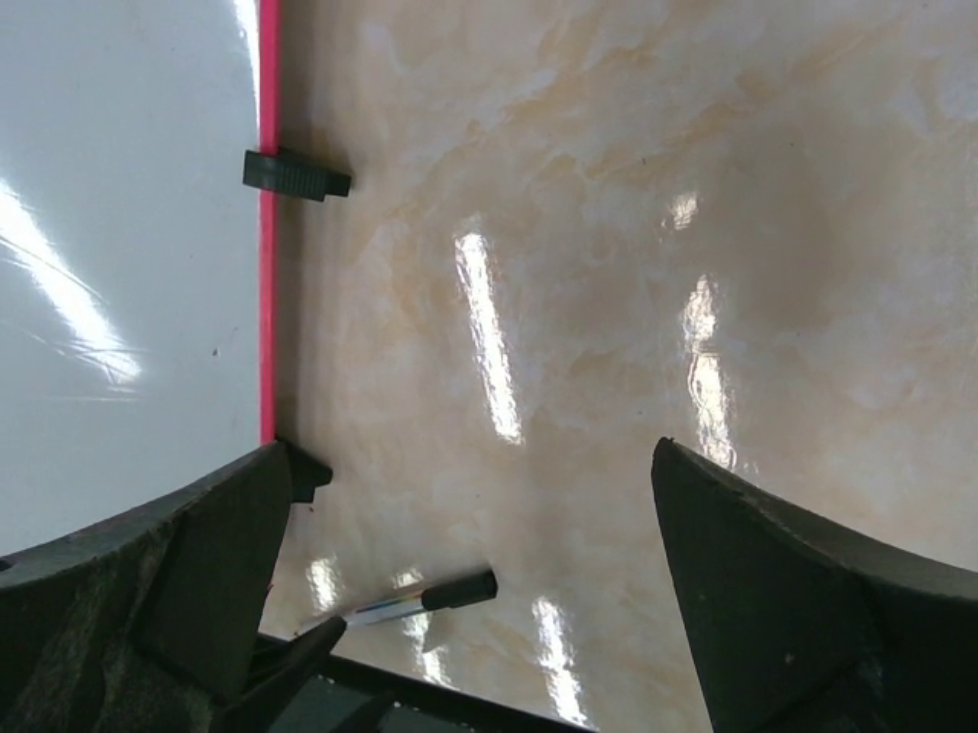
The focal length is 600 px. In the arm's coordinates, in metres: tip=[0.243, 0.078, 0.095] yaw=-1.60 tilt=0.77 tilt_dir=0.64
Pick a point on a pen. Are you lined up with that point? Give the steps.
Pen: pixel (419, 599)
Spot straight below the gripper: (595, 368)
Gap right in the image ≈ -0.083 m
Gap up in the image ≈ -0.133 m
Image right, in the arm's axes = (cos(yaw), sin(yaw)) = (cos(-1.60), sin(-1.60)) = (-0.029, -1.000)
Image up, in the arm's axes = (-sin(yaw), cos(yaw)) = (1.000, -0.029)
Move = gap right × image right + gap up × image up = -0.083 × (-0.029, -1.000) + (-0.133) × (1.000, -0.029) = (-0.131, 0.087) m
Goal = tip + move = (0.243, 0.078) + (-0.131, 0.087) = (0.112, 0.165) m
Length of the move = √((-0.131)² + 0.087²) = 0.157 m
Lined up (within 0.02 m)? 0.157 ≥ 0.02, so no
